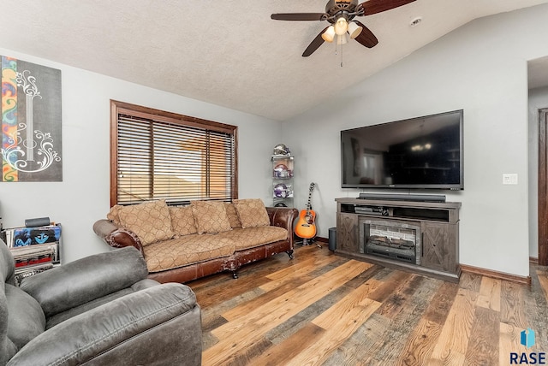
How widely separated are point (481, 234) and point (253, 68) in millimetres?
3453

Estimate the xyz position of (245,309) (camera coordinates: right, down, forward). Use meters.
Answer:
(-0.25, 1.10, 2.10)

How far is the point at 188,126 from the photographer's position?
3.49 metres

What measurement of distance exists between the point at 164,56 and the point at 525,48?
3.94 m

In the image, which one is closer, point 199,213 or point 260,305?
point 260,305

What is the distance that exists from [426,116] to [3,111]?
14.7 ft

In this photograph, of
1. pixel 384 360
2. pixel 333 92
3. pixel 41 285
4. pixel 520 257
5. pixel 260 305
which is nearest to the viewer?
pixel 41 285

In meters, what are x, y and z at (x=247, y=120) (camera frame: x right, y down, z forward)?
(-0.48, -1.11, 4.25)

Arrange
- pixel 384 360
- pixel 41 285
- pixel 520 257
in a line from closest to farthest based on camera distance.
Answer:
pixel 41 285, pixel 384 360, pixel 520 257

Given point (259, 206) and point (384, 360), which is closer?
point (384, 360)

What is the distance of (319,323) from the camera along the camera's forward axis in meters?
1.88

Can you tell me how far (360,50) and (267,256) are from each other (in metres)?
2.94

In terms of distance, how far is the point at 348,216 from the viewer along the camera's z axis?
354 centimetres

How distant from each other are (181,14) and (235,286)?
2683 mm

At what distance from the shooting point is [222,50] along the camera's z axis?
2.68 metres

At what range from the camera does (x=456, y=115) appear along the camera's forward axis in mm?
2822

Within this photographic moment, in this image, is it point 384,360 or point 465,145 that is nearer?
point 384,360

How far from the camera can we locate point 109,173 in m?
2.80

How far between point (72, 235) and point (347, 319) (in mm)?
2834

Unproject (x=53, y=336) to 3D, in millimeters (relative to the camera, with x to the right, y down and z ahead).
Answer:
(-684, 477, 746)

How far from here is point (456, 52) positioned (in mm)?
3072

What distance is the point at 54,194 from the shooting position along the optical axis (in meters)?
2.43

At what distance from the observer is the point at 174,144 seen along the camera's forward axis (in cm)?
338
